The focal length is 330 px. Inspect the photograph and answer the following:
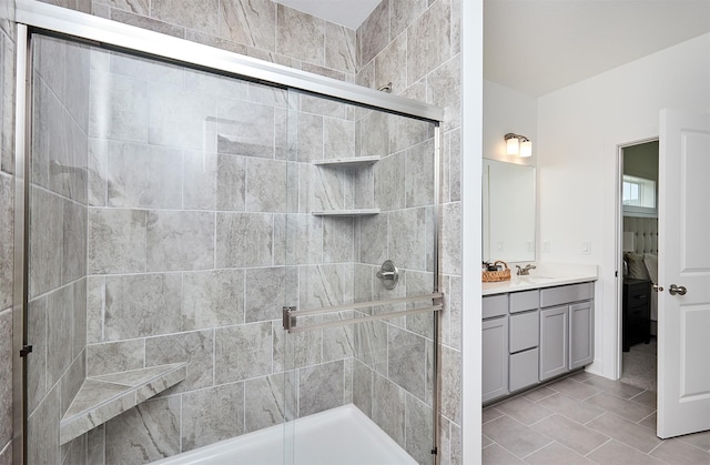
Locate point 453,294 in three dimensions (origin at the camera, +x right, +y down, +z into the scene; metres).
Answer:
(0.44, 0.28, 1.48)

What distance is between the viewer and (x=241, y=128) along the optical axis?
5.00ft

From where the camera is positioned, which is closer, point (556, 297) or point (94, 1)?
point (94, 1)

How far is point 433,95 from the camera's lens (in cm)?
159

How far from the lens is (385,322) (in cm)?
146

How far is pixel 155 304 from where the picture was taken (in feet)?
4.50

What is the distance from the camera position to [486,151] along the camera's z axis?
3088 millimetres

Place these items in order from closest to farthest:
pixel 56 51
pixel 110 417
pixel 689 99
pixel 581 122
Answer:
1. pixel 56 51
2. pixel 110 417
3. pixel 689 99
4. pixel 581 122

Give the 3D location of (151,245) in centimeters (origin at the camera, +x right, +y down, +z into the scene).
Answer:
(-84, 5, 135)

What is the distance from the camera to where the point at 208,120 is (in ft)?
4.66

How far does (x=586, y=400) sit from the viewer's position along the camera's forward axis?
2482 millimetres

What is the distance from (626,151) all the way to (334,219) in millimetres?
4274

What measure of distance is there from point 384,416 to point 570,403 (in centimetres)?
181

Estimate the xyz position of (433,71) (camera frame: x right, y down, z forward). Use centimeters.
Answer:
(38, -78, 158)

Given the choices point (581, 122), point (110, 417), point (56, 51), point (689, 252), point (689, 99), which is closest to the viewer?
point (56, 51)

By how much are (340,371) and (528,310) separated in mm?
1751

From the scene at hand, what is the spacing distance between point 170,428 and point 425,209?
1544 millimetres

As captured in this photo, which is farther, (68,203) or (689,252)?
(689,252)

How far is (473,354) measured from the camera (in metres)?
1.45

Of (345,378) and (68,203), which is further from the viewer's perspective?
(345,378)

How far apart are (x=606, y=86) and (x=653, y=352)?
2.77m

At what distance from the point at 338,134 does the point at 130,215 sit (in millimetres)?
891

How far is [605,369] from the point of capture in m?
2.89
